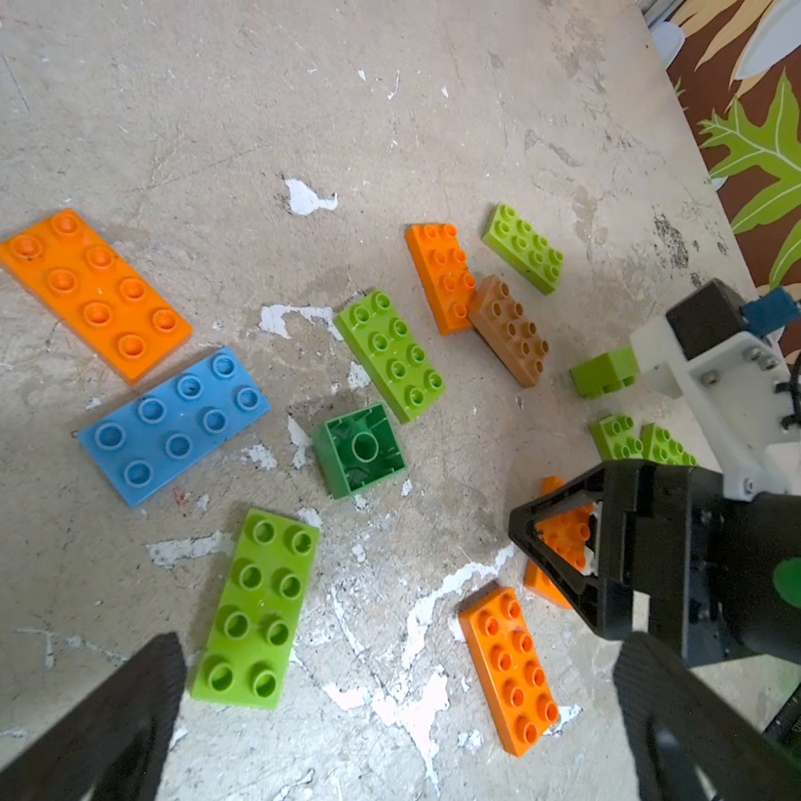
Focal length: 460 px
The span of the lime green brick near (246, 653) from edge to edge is 31 millimetres.
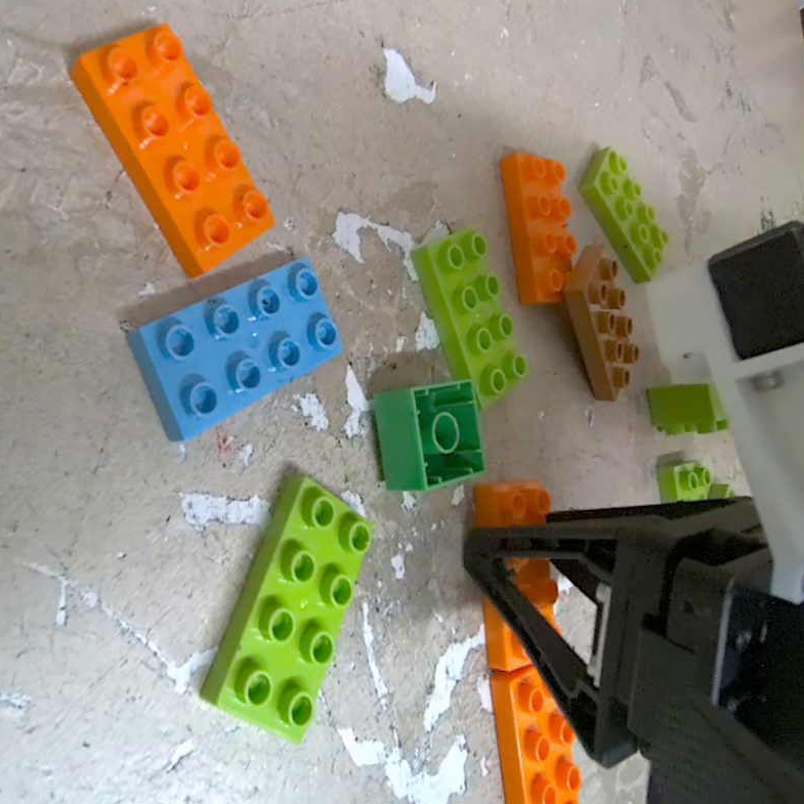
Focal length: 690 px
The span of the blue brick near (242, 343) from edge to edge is 30 millimetres.
